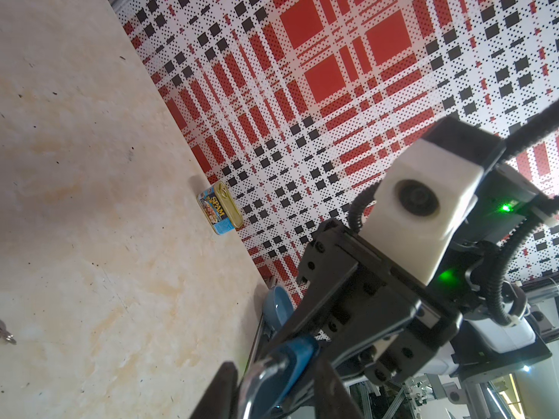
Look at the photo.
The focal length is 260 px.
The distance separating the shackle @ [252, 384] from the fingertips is 1.3 centimeters.
